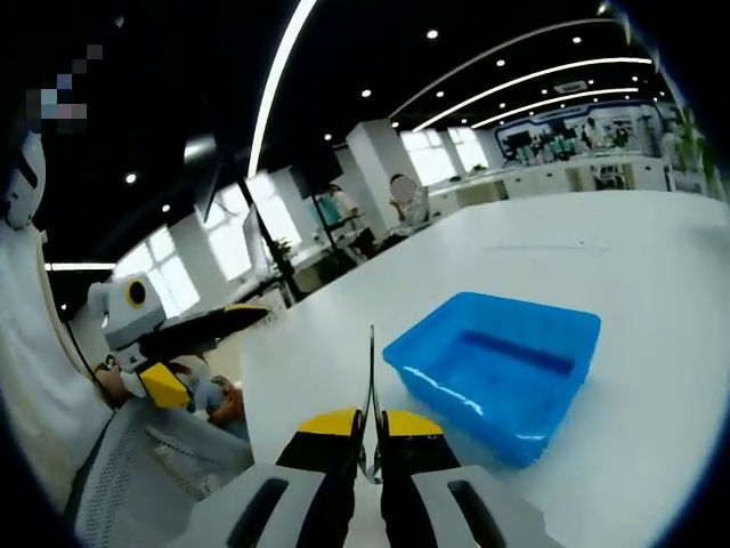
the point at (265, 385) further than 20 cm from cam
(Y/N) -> Y
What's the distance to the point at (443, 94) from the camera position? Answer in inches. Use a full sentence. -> The range from the camera to the point at (443, 94) is 124.6 in.
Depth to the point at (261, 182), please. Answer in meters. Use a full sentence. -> Seen from the camera, the point at (261, 182) lies at a depth of 3.836 m.
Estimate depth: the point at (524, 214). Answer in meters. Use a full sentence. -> The range from the camera to the point at (524, 214) is 0.610 m.
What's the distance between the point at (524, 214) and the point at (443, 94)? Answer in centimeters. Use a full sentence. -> The direct distance between the point at (524, 214) and the point at (443, 94) works out to 438.9 cm.
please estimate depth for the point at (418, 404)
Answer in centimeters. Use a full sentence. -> The range from the camera to the point at (418, 404) is 21.0 cm.
